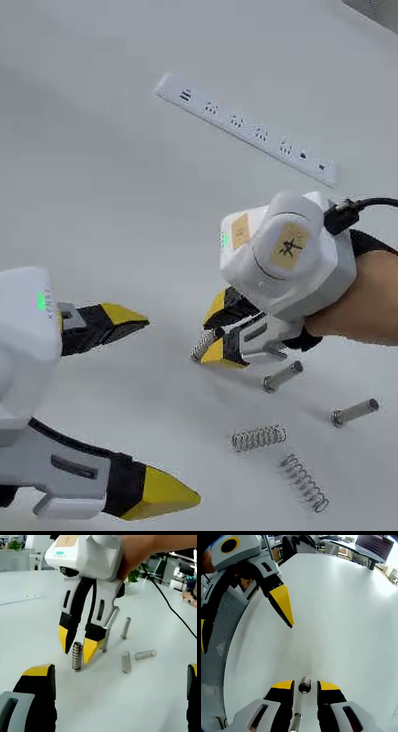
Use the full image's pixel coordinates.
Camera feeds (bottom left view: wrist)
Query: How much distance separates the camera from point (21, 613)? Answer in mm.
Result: 349 mm
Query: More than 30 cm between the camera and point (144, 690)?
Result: nope
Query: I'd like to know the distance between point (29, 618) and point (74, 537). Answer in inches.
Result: 11.9 in
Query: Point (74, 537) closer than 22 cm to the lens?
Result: yep
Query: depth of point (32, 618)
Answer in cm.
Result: 34.4 cm
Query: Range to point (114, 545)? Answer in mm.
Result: 111 mm
